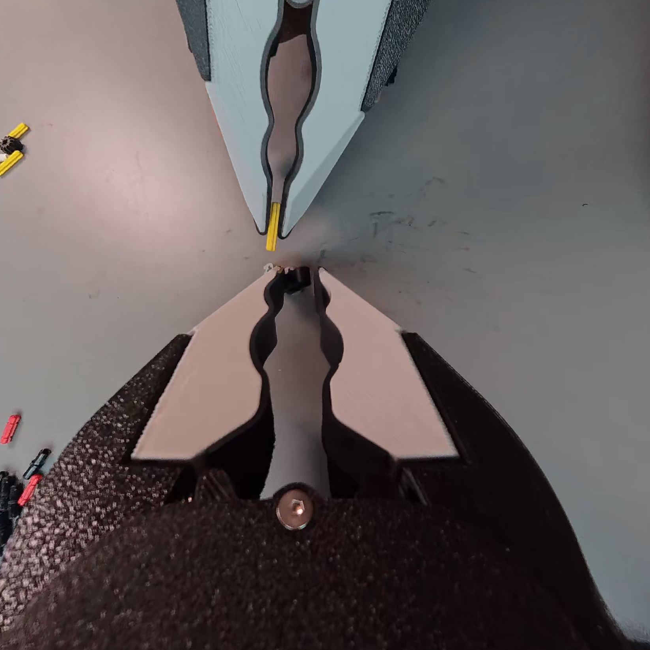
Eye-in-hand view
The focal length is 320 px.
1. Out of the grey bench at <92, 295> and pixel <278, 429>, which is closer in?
pixel <278, 429>
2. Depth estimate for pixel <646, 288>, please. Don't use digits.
fourteen centimetres
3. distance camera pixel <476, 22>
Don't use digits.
eighteen centimetres
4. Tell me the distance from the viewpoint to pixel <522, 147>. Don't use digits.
sixteen centimetres
